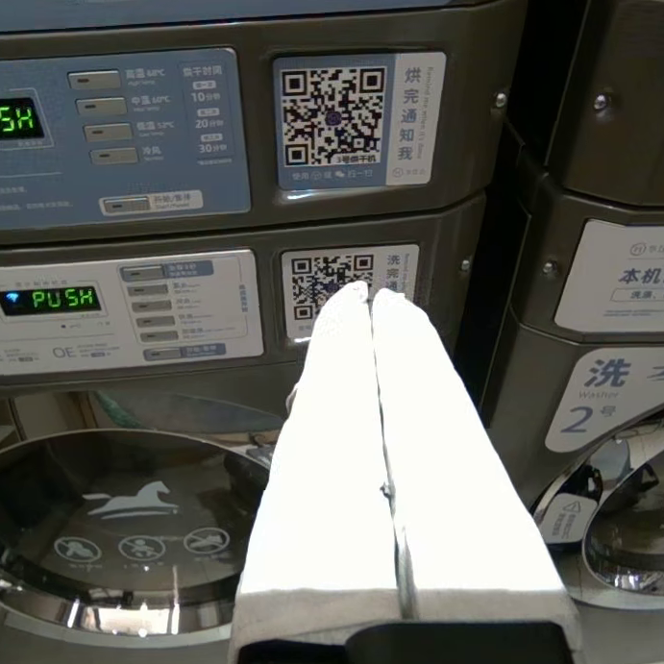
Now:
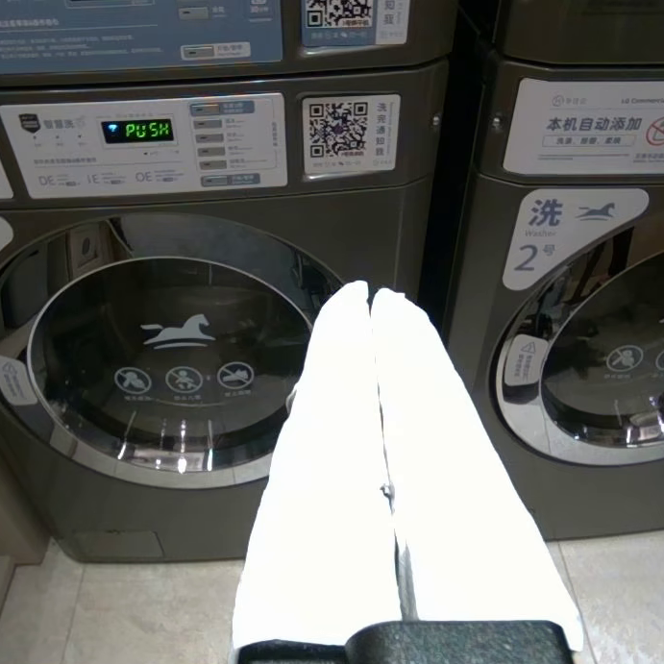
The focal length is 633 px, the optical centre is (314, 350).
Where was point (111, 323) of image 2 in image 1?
[44, 495]
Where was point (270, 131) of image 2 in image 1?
[237, 294]
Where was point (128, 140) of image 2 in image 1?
[36, 312]
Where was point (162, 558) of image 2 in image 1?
out of view
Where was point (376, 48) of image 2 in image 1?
[386, 190]
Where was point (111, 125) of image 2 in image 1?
[11, 294]
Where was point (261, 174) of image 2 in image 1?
[227, 344]
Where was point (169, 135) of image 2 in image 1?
[94, 303]
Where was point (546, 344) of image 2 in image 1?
[594, 503]
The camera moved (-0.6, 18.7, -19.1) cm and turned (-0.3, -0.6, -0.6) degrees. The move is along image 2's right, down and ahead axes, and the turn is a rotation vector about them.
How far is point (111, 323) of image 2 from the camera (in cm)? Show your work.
Match in image 1: (44, 495)
Lens distortion: small
With the camera's turn undone = (44, 495) rotated by (0.3, 0.6, 0.6) degrees = (51, 488)
Shift in y = 488 − 323 = 165 px
Pixels from centre = 488 − 350 = 138 px
Depth = (focal length × move down − pixels from centre × move ahead) / shift = (633 × 18.7 − 138 × (-19.1)) / 165 = (11837.1 − (-2635.8)) / 165 = 14472.9 / 165 = 87.7 cm
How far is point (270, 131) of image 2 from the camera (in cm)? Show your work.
Match in image 1: (237, 294)
Lens distortion: small
With the camera's turn undone = (237, 294) rotated by (0.3, 0.6, 0.6) degrees = (244, 290)
Shift in y = 290 − 131 = 159 px
Pixels from centre = 290 − 350 = -60 px
Depth = (focal length × move down − pixels from centre × move ahead) / shift = (633 × 18.7 − (-60) × (-19.1)) / 159 = (11837.1 − 1146) / 159 = 10691.1 / 159 = 67.2 cm
